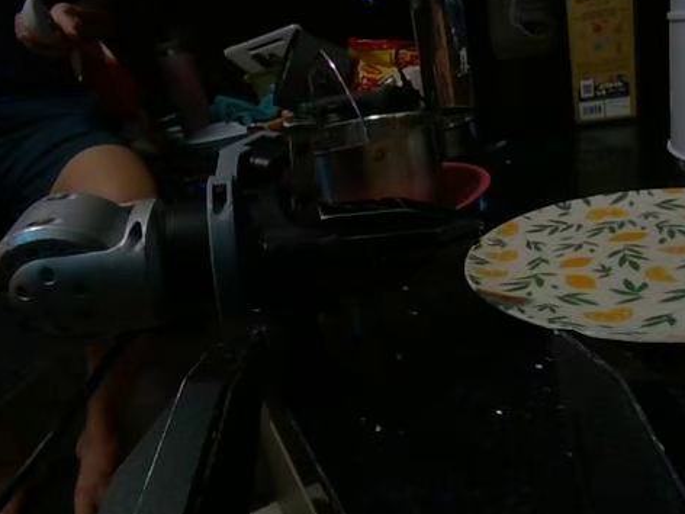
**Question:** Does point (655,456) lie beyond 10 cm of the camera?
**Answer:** No

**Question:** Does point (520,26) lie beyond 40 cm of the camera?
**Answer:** Yes

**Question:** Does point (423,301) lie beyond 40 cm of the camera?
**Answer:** No

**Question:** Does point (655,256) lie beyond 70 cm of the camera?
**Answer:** No

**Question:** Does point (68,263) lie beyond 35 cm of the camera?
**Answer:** No

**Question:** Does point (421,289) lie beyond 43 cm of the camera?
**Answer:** No

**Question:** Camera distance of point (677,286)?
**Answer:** 26.6 cm

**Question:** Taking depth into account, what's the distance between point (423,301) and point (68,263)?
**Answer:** 17.2 cm

